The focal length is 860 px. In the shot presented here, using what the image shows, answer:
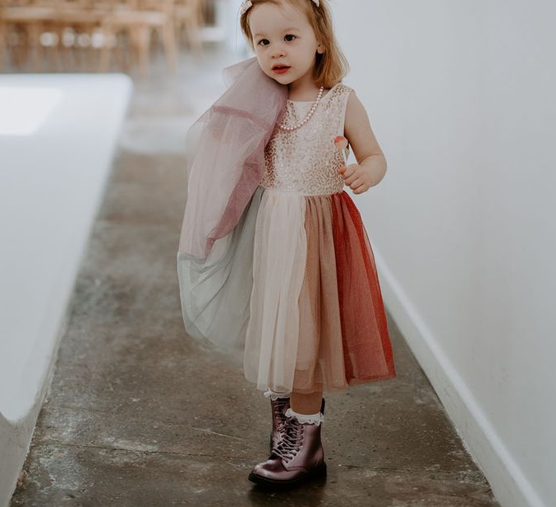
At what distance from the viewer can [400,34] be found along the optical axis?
2.70 metres

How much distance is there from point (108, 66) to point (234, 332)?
832 cm

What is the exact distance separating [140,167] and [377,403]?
3.10 m

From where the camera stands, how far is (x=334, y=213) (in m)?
1.73

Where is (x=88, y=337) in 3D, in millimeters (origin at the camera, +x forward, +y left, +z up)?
(2647, 588, -260)

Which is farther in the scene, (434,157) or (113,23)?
(113,23)

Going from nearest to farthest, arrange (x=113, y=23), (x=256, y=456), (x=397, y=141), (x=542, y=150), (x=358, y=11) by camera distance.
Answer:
(x=542, y=150) → (x=256, y=456) → (x=397, y=141) → (x=358, y=11) → (x=113, y=23)

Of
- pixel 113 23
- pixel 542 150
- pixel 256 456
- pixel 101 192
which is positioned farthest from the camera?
pixel 113 23

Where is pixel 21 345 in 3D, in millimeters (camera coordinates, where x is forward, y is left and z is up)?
(2410, 724, -260)

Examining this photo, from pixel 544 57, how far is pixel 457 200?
0.58 meters

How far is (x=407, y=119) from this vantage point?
2.62 meters

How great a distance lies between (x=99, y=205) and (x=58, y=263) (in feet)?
3.47

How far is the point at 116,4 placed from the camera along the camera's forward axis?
9.47 meters

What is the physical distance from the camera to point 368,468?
1919mm

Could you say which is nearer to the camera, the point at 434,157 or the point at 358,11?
the point at 434,157

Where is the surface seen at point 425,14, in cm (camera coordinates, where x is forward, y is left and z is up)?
(241, -41, 67)

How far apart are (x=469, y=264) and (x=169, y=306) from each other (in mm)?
1245

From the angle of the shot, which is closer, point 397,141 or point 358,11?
point 397,141

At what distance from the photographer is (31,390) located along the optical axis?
2136 millimetres

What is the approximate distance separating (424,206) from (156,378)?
0.89m

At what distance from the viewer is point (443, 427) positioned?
2.12 meters

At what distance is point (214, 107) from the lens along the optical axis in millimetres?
1697

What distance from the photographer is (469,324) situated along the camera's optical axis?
203 centimetres
